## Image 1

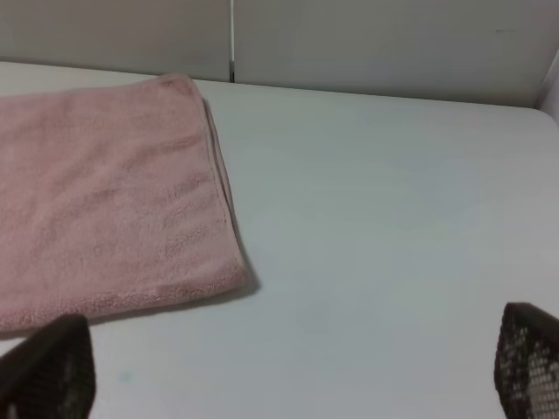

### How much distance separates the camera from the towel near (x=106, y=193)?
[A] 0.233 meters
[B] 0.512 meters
B

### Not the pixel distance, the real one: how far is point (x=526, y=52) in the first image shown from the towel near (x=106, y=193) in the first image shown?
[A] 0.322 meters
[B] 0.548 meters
B

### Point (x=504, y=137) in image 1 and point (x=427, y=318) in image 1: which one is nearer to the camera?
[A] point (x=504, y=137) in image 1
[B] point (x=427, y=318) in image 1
B

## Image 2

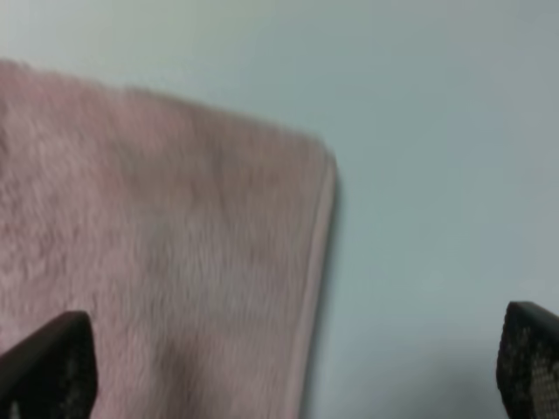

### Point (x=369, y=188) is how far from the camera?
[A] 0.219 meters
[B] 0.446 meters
A

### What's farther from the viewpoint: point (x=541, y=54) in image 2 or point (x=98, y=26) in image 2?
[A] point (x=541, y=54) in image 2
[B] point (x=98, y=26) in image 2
A

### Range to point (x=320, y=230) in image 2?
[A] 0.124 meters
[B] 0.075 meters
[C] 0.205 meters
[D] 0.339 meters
C

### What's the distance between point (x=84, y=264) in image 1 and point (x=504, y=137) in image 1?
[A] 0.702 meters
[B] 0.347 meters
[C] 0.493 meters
C

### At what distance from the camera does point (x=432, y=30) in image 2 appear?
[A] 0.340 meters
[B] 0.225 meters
B

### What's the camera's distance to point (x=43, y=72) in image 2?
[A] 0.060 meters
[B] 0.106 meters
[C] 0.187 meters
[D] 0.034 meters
C

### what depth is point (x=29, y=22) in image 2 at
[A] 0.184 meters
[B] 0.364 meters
A

